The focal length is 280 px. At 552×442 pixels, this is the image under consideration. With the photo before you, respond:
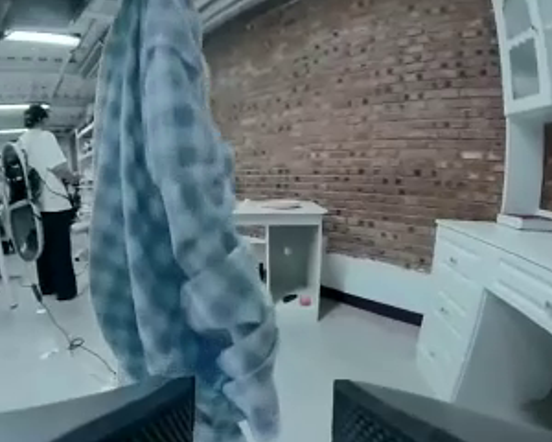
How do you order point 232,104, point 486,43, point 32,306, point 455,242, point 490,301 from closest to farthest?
1. point 490,301
2. point 455,242
3. point 486,43
4. point 32,306
5. point 232,104

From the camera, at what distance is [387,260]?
1.741m

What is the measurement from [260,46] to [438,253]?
2072mm

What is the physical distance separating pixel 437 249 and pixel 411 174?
620 millimetres

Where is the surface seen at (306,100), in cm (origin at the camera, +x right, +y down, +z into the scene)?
(22.4, -88.3, 196.3)

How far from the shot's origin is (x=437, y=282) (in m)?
1.100

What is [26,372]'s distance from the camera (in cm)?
100.3

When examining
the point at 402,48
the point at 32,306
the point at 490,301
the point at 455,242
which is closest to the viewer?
the point at 490,301

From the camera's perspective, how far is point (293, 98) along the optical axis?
203.2cm

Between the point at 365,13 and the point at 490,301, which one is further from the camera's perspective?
the point at 365,13

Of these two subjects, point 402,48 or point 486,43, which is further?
point 402,48

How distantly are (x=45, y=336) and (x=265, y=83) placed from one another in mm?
2434

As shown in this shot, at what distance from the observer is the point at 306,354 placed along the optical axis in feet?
4.424

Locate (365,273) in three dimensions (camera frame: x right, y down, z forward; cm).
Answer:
(60.8, 35.1, 182.4)

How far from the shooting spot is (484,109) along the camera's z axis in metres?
1.256

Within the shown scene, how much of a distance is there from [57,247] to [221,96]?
1942 millimetres

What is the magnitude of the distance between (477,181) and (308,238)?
102.6cm

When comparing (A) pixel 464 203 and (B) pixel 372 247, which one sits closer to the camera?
(A) pixel 464 203

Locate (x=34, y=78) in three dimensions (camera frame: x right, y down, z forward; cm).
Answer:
(-381.2, -235.2, 331.3)

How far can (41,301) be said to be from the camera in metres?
1.775

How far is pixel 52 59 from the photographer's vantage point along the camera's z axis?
9.793 ft

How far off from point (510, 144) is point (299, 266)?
53.23 inches

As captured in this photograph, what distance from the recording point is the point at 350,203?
73.64 inches
